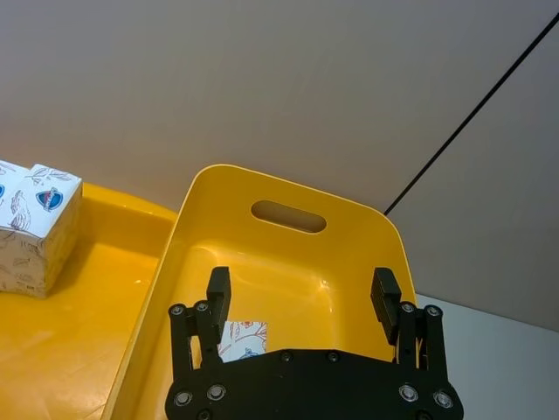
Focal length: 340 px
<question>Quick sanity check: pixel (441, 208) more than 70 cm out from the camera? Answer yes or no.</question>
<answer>No.</answer>
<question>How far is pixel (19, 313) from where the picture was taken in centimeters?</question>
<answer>28.0 cm.</answer>
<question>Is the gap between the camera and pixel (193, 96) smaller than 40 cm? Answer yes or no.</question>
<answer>Yes.</answer>
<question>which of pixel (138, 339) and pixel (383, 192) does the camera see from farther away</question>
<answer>Pixel (383, 192).</answer>
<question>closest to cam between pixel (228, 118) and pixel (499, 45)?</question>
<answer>Pixel (499, 45).</answer>
